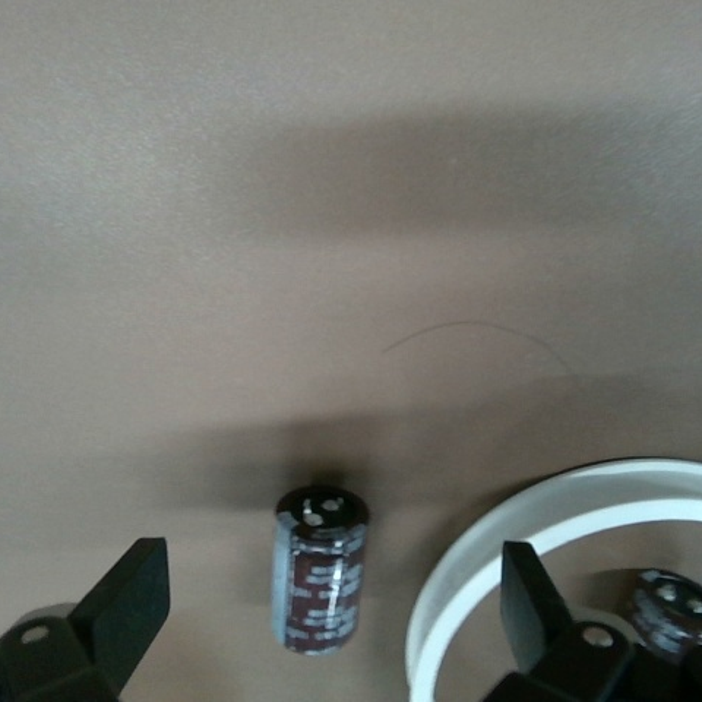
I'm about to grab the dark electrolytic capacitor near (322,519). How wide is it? Close to 27 mm.
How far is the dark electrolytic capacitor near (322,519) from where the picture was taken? It's 176 mm away.
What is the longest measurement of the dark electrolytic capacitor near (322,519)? It measures roughly 53 mm.
